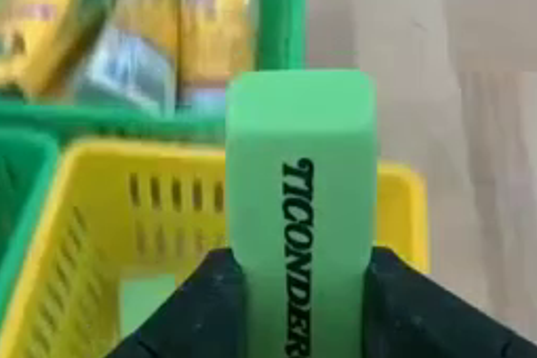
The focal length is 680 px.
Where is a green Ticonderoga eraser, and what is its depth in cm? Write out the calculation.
Pixel: (302, 148)
Endpoints: (241, 266), (365, 266)
Apparent span = 365 - 241 = 124 px
Physical span ~ 1.7 cm
Distance = focal length * physical span / apparent span = 680 * 1.7 / 124 = 9.3 cm
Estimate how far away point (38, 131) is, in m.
0.227
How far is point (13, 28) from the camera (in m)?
0.246
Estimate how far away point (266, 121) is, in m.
0.092
